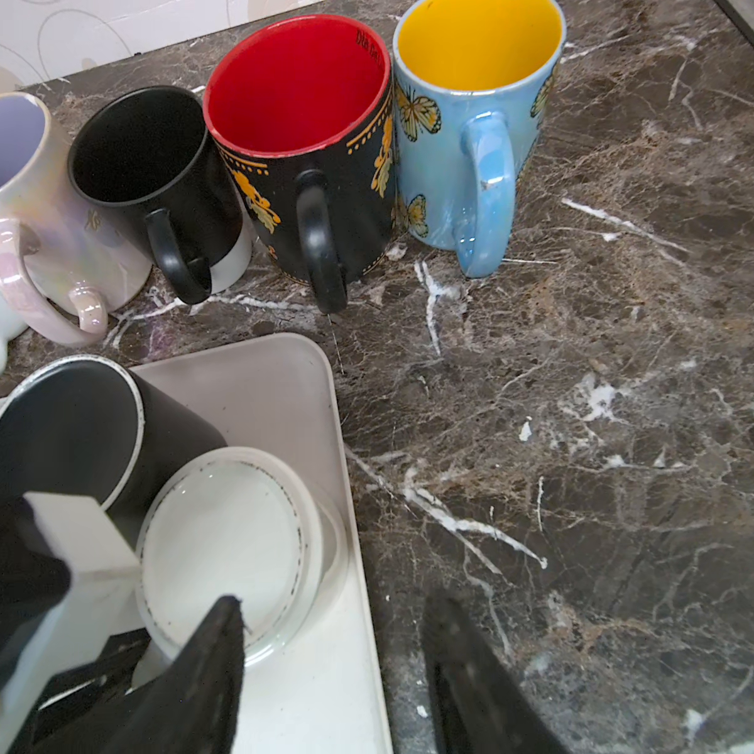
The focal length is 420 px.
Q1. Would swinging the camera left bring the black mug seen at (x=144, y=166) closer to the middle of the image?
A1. Yes.

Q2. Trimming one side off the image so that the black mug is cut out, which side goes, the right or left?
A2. Left.

